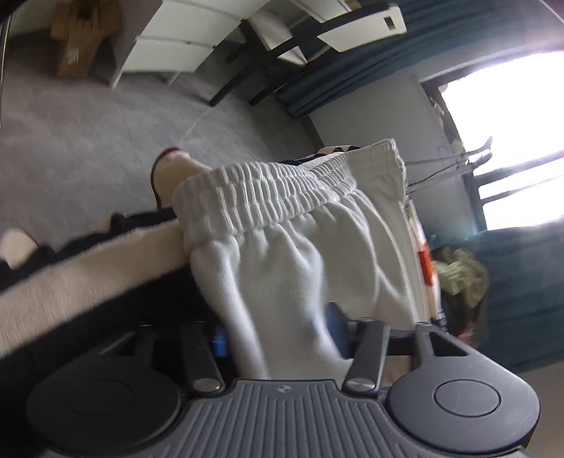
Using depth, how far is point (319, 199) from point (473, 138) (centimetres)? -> 190.7 cm.
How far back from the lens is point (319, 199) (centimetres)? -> 20.4 cm.
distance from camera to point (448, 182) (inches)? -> 58.4 in.
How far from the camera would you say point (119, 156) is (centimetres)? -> 75.5 cm.
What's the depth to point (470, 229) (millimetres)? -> 1499 mm.
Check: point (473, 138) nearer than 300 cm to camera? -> Yes.
